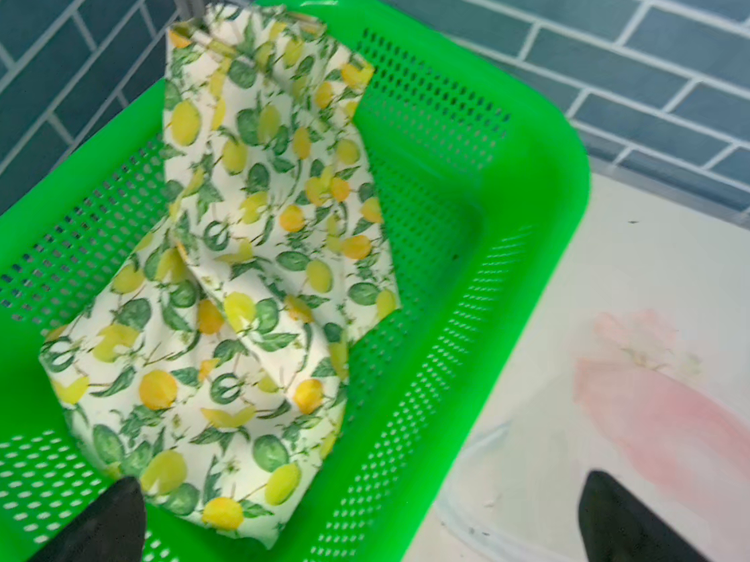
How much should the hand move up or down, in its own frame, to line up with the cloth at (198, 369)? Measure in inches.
4 inches down
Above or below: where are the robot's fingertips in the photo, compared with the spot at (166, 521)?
above
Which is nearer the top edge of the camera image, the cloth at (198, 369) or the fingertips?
the cloth at (198, 369)
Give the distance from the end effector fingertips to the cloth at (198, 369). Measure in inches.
9 inches
